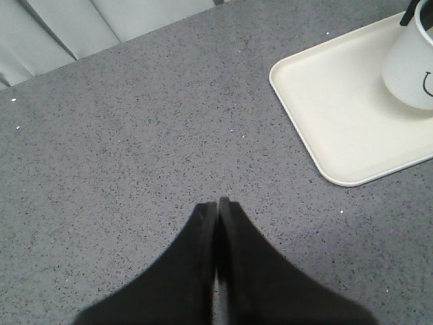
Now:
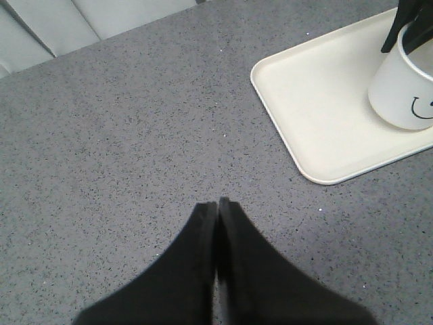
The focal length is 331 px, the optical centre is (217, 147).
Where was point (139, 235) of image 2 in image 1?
[158, 235]
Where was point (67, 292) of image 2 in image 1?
[89, 290]
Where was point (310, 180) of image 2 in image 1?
[331, 182]
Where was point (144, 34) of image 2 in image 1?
[163, 36]
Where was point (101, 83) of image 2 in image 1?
[121, 85]
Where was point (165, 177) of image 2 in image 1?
[184, 177]
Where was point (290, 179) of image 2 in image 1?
[310, 181]
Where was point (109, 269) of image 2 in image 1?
[130, 268]
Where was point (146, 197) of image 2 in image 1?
[165, 197]
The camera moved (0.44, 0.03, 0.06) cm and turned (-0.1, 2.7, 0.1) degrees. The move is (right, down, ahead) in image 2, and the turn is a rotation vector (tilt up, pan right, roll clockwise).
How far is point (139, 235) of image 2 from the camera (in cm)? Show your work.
Match in image 1: (158, 235)
Lens distortion: small
Corrected for the turn = (158, 235) rotated by (0.1, -2.7, -0.1) degrees = (142, 235)
Shift in x = 142 - 139 = 3 px, too small to triangulate
Depth ≈ 40.0 cm
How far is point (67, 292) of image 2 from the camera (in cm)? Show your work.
Match in image 1: (89, 290)
Lens distortion: small
Corrected for the turn = (89, 290) rotated by (0.1, -2.7, -0.1) degrees = (71, 292)
Shift in x = 71 - 67 = 4 px, too small to triangulate
Depth ≈ 38.1 cm
